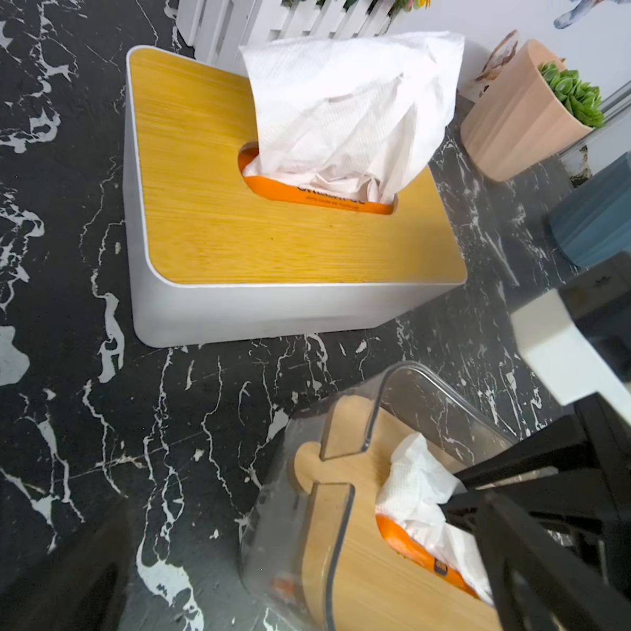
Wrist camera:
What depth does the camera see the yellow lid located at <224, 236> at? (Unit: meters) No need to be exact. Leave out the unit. 0.17
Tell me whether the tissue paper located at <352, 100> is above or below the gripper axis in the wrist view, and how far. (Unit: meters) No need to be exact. up 0.10
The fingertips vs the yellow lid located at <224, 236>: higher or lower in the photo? lower
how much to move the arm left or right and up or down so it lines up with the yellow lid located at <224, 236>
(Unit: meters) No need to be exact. left 0.04 / up 0.04
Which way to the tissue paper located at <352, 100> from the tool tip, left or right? right
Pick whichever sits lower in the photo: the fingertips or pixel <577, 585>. pixel <577, 585>
